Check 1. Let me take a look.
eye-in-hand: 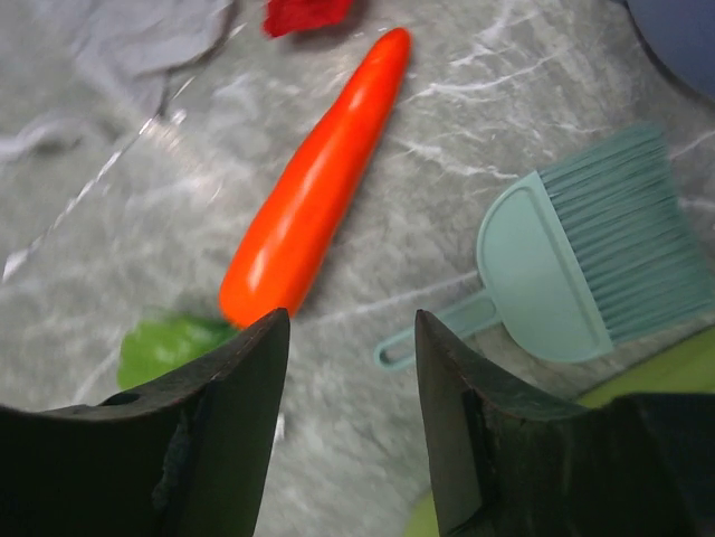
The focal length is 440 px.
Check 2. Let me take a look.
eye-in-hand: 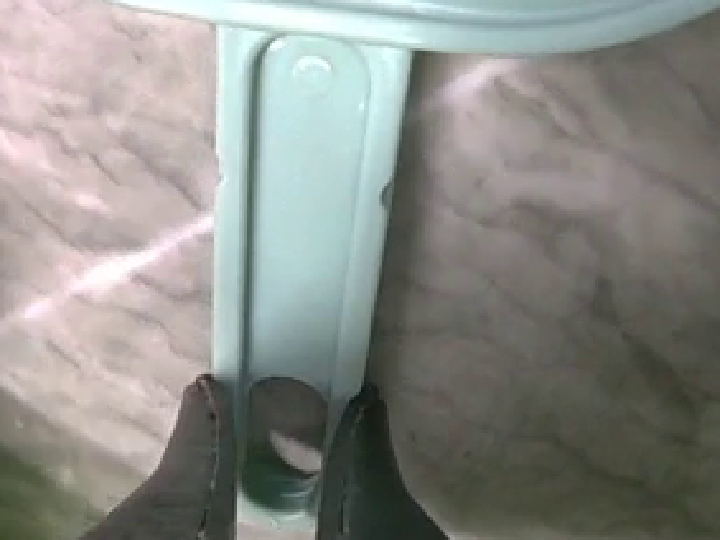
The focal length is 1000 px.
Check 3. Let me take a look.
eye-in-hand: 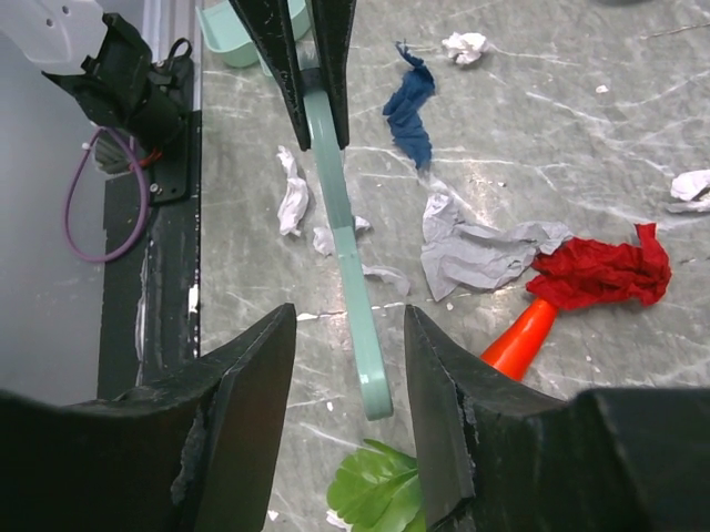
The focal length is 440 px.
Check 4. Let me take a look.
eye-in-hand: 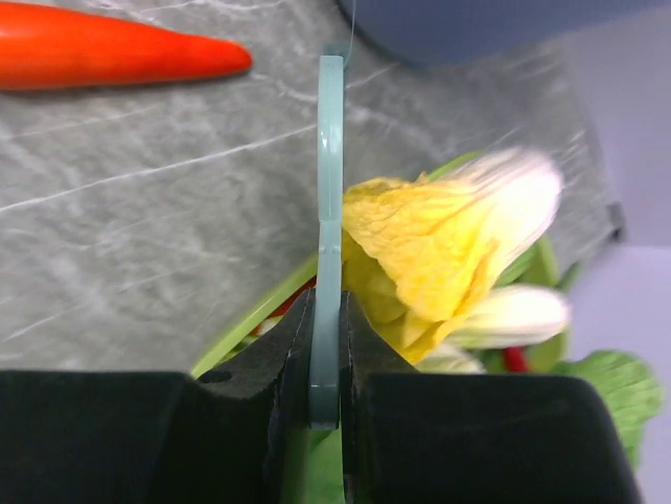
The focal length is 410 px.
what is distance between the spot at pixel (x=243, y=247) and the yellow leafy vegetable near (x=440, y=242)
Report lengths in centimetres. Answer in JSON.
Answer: {"answer_cm": 17.2}
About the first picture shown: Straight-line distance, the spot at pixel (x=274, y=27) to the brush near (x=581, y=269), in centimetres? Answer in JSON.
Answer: {"answer_cm": 21.2}
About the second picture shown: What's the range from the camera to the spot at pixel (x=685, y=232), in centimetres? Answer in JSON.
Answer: {"answer_cm": 13.3}
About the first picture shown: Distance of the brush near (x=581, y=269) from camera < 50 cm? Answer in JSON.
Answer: {"answer": true}
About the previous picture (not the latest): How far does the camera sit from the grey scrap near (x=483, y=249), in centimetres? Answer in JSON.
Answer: {"answer_cm": 39.1}
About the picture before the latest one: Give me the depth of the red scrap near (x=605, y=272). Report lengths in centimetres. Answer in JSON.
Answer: {"answer_cm": 34.4}
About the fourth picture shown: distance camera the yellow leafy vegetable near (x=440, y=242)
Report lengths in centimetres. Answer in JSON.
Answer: {"answer_cm": 22.4}
